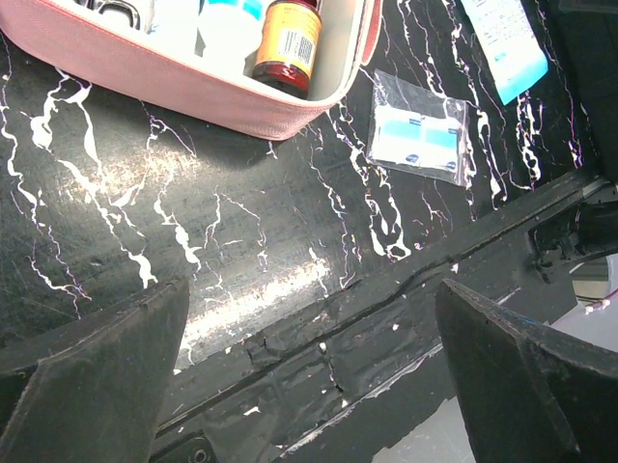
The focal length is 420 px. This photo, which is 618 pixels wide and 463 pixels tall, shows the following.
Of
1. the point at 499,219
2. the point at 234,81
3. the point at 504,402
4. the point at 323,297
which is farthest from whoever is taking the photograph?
the point at 499,219

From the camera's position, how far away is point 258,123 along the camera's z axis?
30.7 cm

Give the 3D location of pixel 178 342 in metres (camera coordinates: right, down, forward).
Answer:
(-0.044, 0.038, 0.142)

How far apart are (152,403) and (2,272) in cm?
20.1

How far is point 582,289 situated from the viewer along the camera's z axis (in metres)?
0.524

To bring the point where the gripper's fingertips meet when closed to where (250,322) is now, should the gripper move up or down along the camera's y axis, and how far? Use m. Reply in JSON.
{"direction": "down", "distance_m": 0.052}

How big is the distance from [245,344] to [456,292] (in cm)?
22.7

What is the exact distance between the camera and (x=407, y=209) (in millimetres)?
405

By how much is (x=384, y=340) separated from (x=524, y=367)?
0.308 metres

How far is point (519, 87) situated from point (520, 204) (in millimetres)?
141

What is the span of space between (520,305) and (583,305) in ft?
0.403

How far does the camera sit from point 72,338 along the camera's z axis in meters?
0.089

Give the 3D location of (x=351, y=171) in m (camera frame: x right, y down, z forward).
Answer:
(0.039, -0.055, 0.379)

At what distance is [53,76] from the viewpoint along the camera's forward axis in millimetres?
277

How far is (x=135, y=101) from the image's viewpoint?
0.983ft

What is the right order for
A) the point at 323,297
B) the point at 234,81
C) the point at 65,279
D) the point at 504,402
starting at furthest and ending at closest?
the point at 323,297 > the point at 65,279 > the point at 234,81 > the point at 504,402

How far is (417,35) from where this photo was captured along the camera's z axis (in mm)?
430

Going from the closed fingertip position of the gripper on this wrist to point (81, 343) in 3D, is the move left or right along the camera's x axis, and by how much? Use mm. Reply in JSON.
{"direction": "left", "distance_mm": 47}

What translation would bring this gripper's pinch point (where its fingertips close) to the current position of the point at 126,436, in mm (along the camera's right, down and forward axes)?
(-45, 31, -47)

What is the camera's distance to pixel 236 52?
29.4cm

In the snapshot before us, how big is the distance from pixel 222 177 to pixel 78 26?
13.3 centimetres

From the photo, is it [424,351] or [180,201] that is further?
[424,351]

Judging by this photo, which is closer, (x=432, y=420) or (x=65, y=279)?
(x=65, y=279)

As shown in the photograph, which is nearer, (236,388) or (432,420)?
(236,388)

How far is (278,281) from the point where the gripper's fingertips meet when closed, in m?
0.192

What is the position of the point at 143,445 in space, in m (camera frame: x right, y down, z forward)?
(-0.045, 0.058, 0.112)

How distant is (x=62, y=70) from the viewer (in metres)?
0.279
